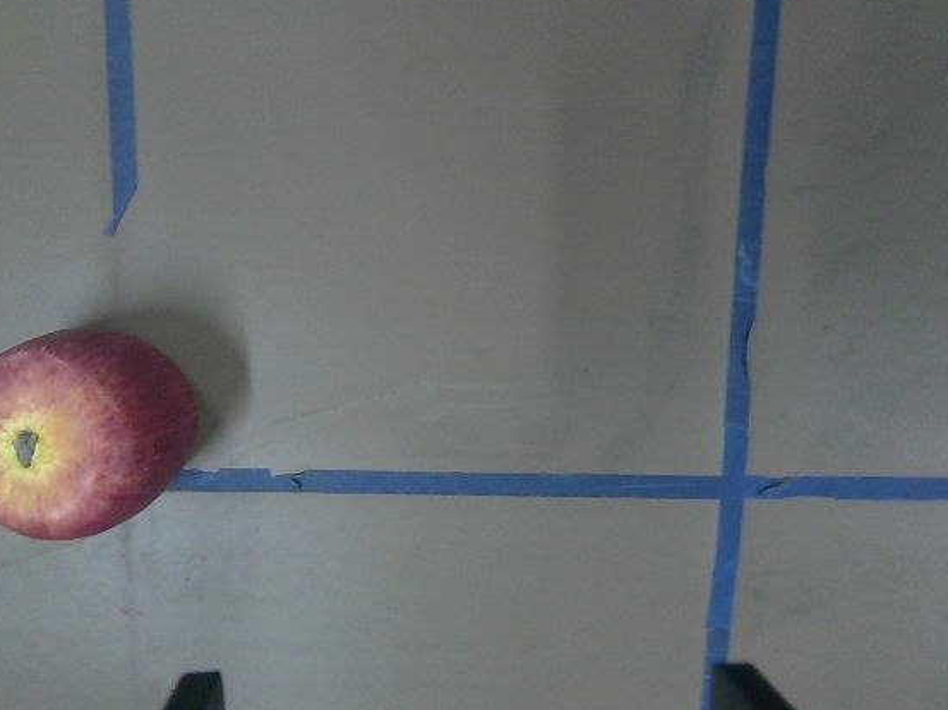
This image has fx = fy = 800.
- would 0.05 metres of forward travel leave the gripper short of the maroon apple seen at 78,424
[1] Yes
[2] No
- 1
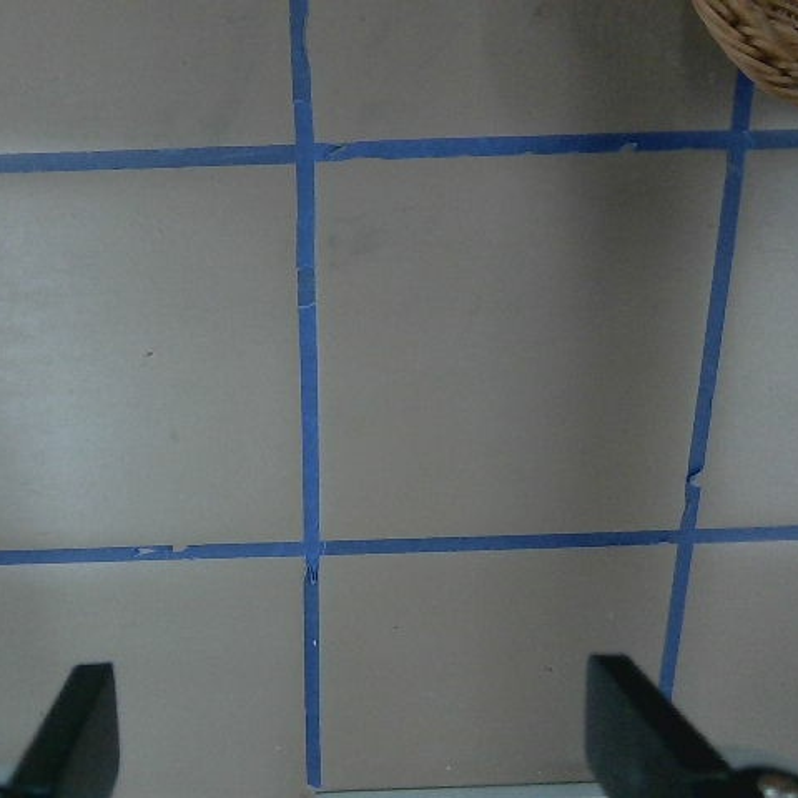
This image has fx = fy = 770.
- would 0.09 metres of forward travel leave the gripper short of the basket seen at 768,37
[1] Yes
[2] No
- 1
